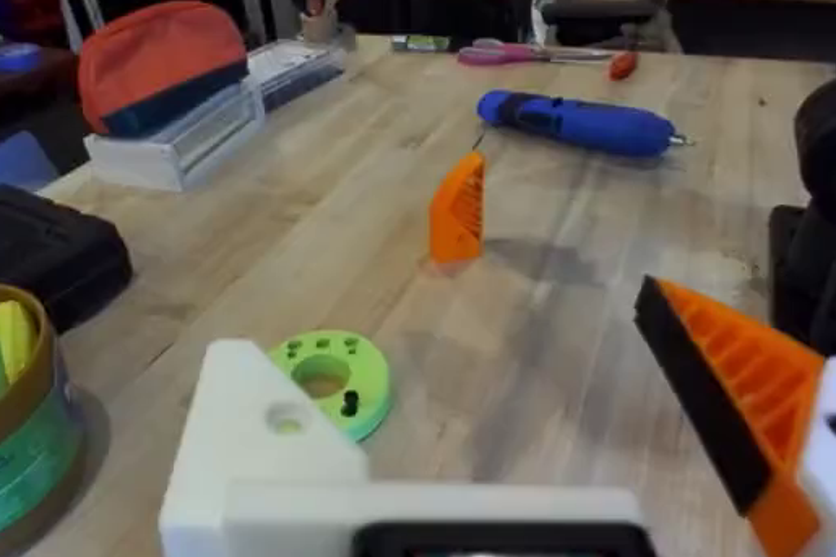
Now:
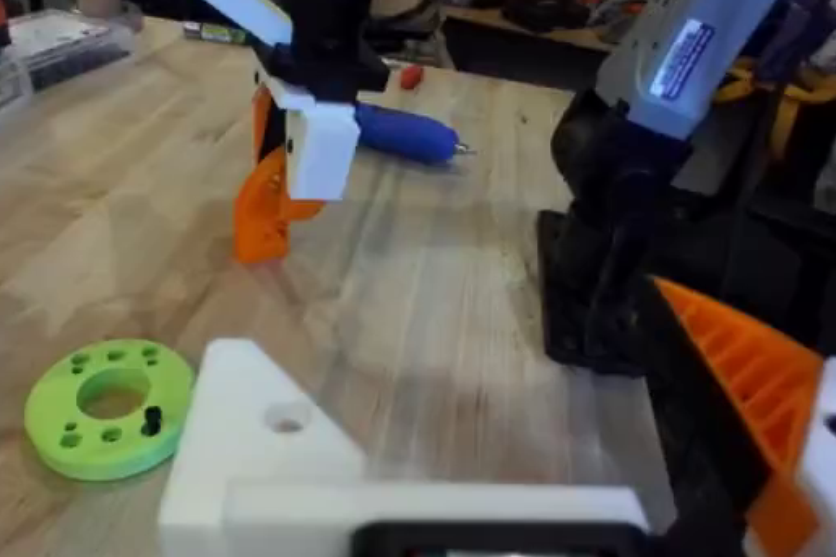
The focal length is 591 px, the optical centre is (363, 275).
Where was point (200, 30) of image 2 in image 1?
[407, 42]
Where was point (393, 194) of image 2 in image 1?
[596, 193]
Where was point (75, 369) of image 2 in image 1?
[290, 353]
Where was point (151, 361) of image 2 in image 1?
[351, 350]
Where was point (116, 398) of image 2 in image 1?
[323, 381]
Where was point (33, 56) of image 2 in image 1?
[265, 82]
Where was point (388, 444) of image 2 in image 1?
[574, 452]
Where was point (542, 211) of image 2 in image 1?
[778, 207]
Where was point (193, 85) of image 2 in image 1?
[399, 95]
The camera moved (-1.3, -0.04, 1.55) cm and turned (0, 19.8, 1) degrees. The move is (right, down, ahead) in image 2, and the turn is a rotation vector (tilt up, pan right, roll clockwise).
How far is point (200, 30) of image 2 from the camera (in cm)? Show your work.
Same point in image 1: (407, 42)
Lens distortion: small
Corrected for the turn = (407, 42) rotated by (0, -19.8, -1) degrees = (194, 35)
Shift in x = 194 - 200 = -6 px, too small to triangulate
Depth by eye ≈ 87.9 cm
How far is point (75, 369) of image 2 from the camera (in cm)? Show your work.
Same point in image 1: (290, 353)
Lens distortion: small
Corrected for the turn = (290, 353) rotated by (0, -19.8, -1) degrees = (66, 365)
Shift in x = 66 - 75 = -9 px, too small to triangulate
Depth by eye ≈ 33.8 cm
